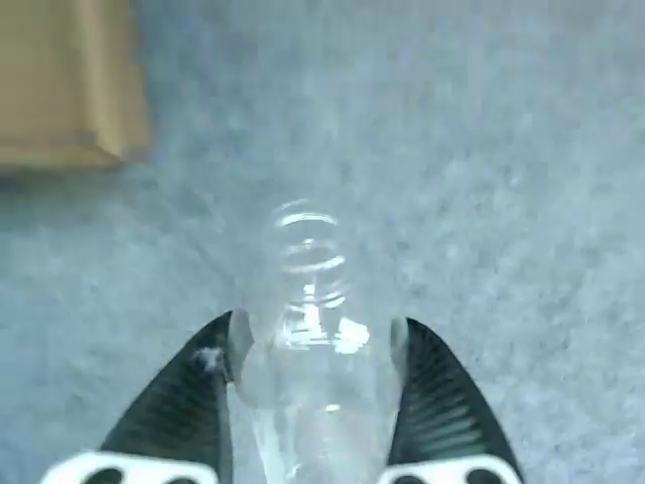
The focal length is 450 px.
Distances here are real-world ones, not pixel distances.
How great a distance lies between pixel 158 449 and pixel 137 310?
0.14 metres

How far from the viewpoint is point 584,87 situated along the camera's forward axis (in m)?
0.19

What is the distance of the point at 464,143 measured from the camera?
0.19 m

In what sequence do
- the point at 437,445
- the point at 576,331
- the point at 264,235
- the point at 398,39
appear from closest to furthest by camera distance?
the point at 437,445 → the point at 398,39 → the point at 264,235 → the point at 576,331

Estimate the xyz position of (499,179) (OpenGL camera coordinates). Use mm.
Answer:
(72, 27, -198)

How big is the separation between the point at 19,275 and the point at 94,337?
0.04 m

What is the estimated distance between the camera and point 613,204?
0.20 meters

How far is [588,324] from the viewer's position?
222 millimetres

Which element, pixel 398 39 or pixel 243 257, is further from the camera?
pixel 243 257

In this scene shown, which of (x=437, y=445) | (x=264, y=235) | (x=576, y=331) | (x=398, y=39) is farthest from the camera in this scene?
(x=576, y=331)

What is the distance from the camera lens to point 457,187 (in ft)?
0.65

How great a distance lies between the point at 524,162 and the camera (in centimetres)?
19.6

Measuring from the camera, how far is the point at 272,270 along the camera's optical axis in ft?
0.67

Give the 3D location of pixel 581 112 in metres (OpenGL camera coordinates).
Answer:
(0.103, 0.054, -0.190)

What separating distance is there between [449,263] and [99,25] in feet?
0.53

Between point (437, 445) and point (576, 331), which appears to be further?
point (576, 331)

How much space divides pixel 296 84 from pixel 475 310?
0.13m

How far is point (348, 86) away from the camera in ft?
0.60

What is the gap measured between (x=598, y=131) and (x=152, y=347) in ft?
0.72

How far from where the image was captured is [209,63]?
0.18 m

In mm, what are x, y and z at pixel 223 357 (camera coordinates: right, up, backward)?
(-25, -26, -104)

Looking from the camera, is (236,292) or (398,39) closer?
(398,39)

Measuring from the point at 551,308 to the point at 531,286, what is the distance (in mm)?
16
